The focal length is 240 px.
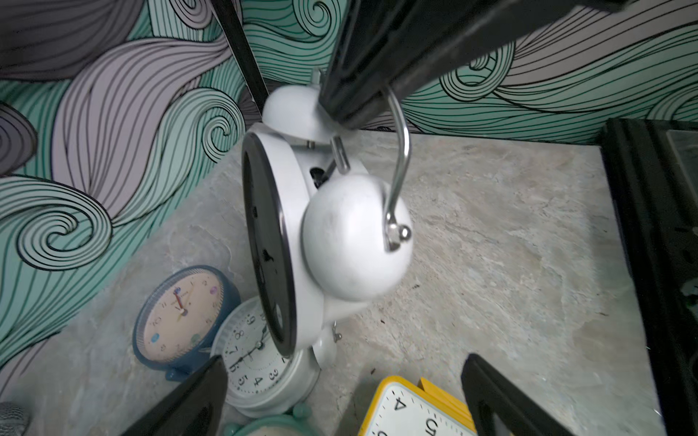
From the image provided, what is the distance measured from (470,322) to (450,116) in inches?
15.54

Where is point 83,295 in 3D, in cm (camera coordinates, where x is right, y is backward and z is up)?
(-43.9, -40.9, -11.4)

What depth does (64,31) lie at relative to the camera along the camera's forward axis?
0.34m

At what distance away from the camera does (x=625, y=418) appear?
0.21 m

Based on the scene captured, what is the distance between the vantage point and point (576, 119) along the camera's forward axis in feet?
1.40

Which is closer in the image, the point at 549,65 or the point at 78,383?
the point at 78,383

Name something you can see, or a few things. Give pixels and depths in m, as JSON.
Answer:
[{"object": "clock", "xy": [333, 234], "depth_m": 0.093}]

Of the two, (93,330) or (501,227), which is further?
(93,330)

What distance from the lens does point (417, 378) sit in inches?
10.02

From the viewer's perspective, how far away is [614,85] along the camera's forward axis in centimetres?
38.2

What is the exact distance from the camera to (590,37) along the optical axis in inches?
13.98

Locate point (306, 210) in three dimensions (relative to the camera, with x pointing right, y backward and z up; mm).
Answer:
(-17, -109, 5)

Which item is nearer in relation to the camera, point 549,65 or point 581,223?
point 581,223

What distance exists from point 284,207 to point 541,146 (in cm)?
47.1

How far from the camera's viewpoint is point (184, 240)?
43.6cm

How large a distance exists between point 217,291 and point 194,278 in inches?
2.00

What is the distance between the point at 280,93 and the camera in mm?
119

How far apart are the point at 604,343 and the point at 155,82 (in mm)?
730
